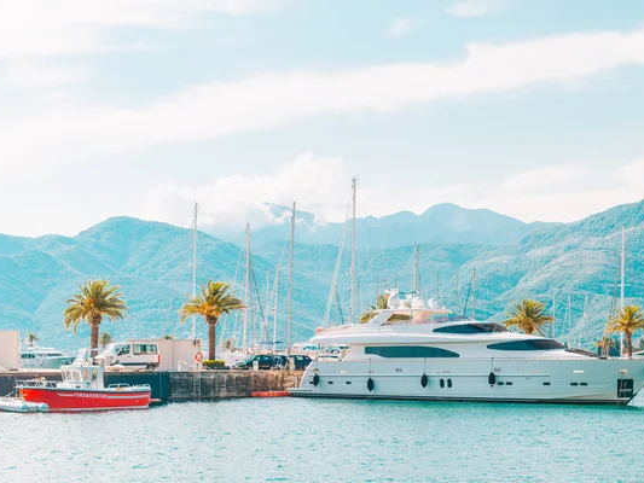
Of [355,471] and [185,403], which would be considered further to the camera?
[185,403]

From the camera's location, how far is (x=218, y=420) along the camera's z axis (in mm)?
51248

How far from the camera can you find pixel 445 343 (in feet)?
193

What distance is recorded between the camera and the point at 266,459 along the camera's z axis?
38.3 meters

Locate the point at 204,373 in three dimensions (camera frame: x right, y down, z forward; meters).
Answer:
(-7.38, 8.33, 63.35)

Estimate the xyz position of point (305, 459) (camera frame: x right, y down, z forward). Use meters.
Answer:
(-0.64, 8.29, 38.22)

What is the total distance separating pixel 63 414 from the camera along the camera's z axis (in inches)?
2071

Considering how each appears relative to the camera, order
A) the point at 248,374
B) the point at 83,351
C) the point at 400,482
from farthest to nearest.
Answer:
1. the point at 248,374
2. the point at 83,351
3. the point at 400,482

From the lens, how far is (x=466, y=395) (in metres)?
59.0

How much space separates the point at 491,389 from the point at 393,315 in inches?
297

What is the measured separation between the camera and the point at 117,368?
6135 cm

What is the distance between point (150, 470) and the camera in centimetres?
3544

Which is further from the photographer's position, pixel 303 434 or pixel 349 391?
pixel 349 391

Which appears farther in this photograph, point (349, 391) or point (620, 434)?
point (349, 391)

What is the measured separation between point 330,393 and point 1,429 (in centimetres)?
2371

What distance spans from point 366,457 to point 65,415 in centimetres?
1972

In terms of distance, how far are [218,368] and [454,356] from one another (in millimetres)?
17614

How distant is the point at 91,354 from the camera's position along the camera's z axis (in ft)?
199

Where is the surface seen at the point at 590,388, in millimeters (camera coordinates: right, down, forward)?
(15192, 8317, 56856)

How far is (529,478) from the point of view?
33.7m

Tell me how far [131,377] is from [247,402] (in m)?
7.60

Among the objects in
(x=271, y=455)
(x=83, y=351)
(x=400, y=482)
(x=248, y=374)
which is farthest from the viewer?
(x=248, y=374)

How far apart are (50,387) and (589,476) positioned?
3043cm
